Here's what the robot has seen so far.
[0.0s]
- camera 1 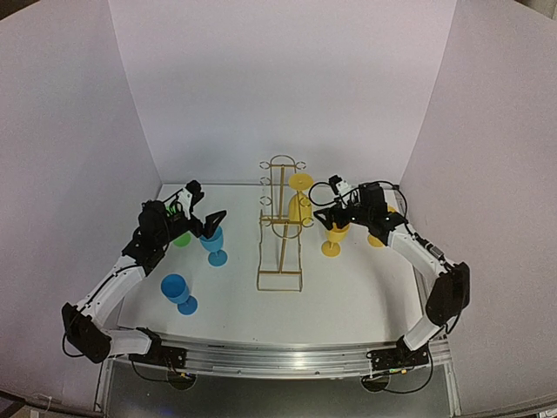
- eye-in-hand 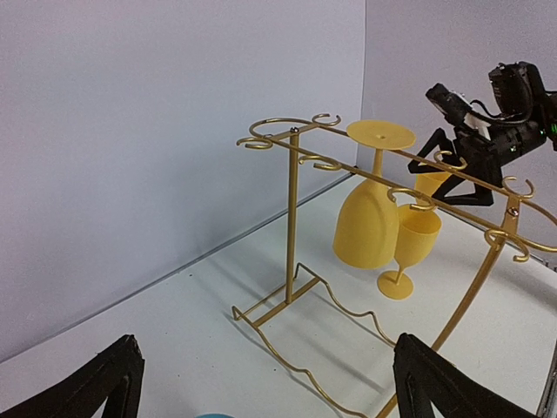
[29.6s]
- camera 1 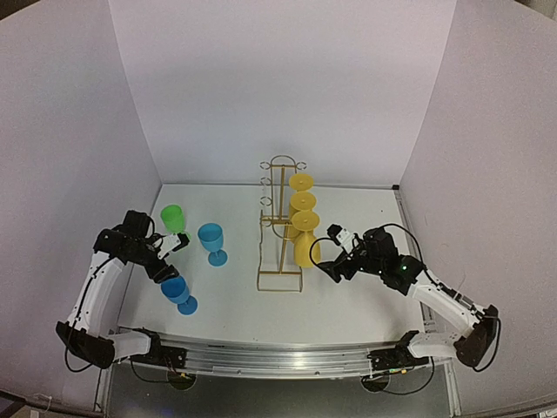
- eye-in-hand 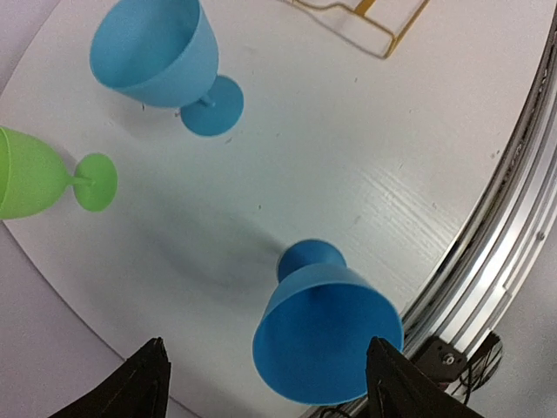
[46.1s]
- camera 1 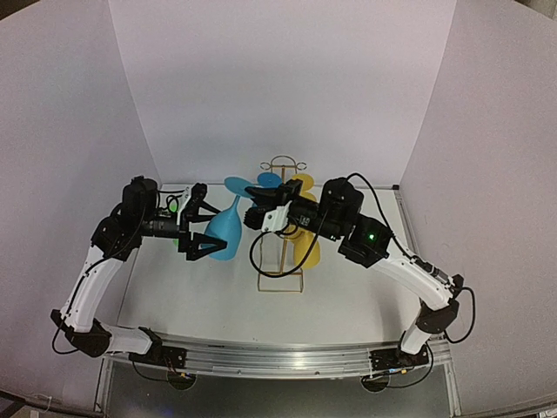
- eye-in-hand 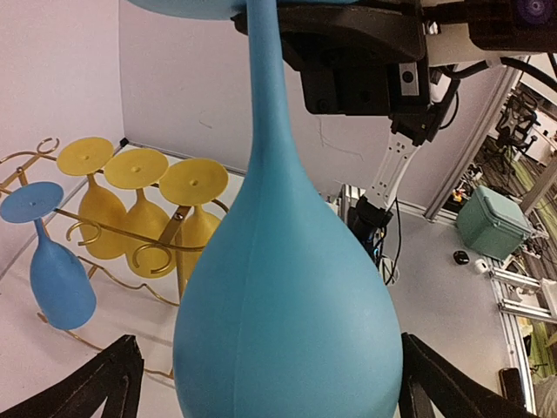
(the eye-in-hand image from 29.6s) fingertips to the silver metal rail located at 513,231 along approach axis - 18 cm
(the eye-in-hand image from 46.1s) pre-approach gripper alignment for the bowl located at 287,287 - 0 cm to the right / 4 cm up
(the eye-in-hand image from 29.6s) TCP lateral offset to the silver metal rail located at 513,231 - 30 cm to the right
